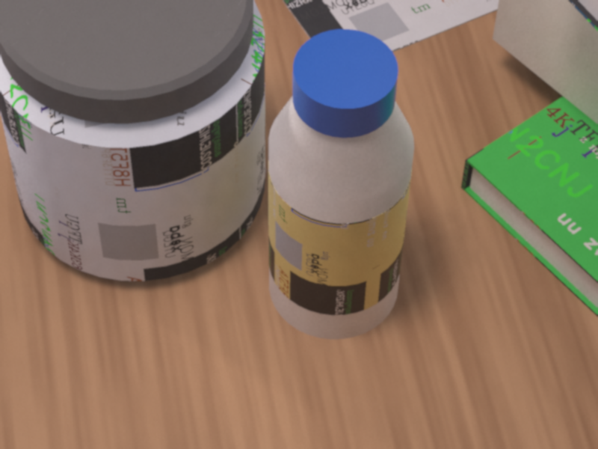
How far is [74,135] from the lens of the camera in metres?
0.480

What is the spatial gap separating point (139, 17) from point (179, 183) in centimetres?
5.3

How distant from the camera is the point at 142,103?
1.540 feet

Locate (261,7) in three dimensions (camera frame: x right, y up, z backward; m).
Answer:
(-0.015, 0.084, -0.620)

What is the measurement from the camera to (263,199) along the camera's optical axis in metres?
0.566

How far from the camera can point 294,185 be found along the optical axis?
47.3 centimetres

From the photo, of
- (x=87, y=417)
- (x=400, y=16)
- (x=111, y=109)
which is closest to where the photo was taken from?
(x=111, y=109)

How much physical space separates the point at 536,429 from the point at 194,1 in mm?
174

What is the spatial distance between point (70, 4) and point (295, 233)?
9.8 centimetres

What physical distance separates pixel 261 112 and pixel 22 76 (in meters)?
0.083

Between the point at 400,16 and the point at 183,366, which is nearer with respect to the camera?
the point at 183,366

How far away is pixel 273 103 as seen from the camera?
592mm

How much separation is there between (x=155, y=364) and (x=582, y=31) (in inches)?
7.17

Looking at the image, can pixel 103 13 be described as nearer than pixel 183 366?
Yes

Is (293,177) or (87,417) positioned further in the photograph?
(87,417)

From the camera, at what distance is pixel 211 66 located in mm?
474

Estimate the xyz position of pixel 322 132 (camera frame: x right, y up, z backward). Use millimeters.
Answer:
(7, 26, -457)

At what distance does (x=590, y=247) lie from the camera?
535 mm

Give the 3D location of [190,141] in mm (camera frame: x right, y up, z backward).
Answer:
(-33, 25, -486)

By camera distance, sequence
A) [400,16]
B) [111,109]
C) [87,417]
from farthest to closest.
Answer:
1. [400,16]
2. [87,417]
3. [111,109]

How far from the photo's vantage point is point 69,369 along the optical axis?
52.4cm

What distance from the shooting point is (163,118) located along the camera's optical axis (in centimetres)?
48.0

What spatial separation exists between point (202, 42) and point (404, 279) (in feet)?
0.393
